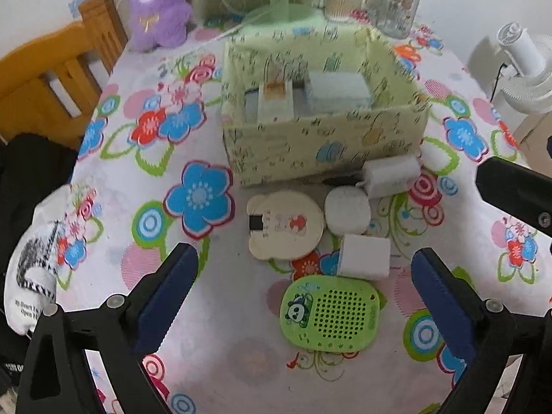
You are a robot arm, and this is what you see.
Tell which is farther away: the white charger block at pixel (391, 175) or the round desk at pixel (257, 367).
The white charger block.
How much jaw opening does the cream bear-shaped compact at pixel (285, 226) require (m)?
Maybe 0.074 m.
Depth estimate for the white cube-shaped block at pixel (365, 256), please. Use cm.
Its depth is about 22.8 cm.
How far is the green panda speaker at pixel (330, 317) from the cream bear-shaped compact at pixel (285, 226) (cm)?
It's about 9.9 cm.
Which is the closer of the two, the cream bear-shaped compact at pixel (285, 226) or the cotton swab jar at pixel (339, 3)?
The cream bear-shaped compact is nearer the lens.
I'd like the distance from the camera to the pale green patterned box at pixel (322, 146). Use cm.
24.2 cm or so.
